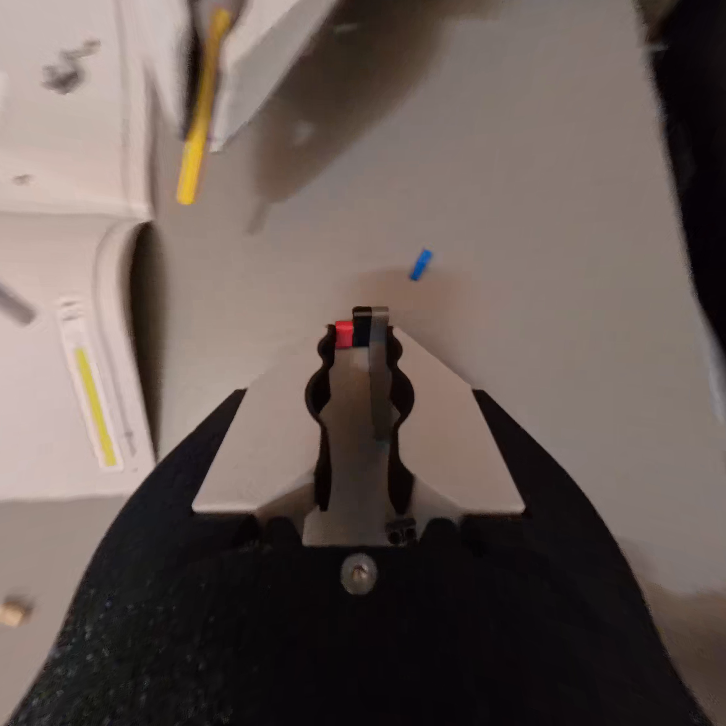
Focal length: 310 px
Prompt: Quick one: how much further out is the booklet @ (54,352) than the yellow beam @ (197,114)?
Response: Approximately 2.5 cm.

